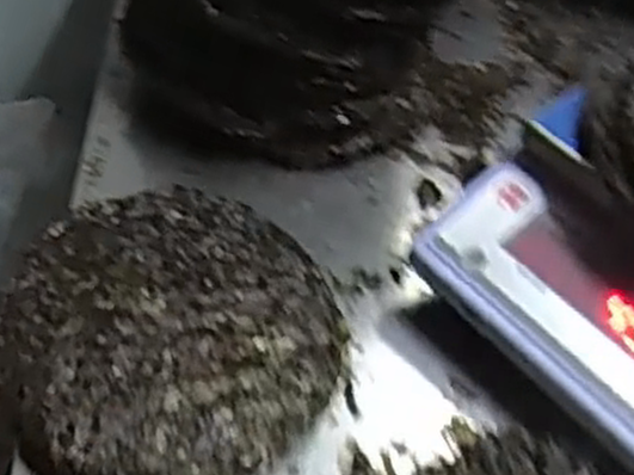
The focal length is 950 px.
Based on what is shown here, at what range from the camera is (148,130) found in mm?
714

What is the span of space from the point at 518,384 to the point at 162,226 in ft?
0.81

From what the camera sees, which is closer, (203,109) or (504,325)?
(504,325)

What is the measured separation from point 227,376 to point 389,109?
0.26m

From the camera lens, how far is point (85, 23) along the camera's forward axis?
109.8 centimetres

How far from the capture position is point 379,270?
65.4 cm

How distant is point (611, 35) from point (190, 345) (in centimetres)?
52.4

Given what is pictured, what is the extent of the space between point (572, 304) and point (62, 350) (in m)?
0.30

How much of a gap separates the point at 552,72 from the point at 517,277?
294 millimetres

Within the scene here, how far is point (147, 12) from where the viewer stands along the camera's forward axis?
668 mm

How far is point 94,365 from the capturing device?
549mm

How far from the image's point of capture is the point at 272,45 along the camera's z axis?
2.041 feet

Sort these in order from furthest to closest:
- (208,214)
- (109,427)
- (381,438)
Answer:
(208,214), (381,438), (109,427)

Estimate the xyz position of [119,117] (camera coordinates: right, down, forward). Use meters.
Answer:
(-0.154, -0.094, 0.734)

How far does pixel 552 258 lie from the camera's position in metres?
0.59

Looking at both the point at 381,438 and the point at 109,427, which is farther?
the point at 381,438

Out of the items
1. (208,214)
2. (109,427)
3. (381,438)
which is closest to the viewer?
(109,427)

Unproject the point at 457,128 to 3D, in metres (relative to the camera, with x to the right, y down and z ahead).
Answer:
(0.111, -0.087, 0.756)

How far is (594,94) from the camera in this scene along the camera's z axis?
0.61 metres

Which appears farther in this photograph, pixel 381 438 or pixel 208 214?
pixel 208 214

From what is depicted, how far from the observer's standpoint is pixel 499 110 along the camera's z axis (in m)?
0.78

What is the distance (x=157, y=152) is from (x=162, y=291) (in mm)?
171

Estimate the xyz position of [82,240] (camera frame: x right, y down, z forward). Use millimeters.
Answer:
(-151, 1, 613)
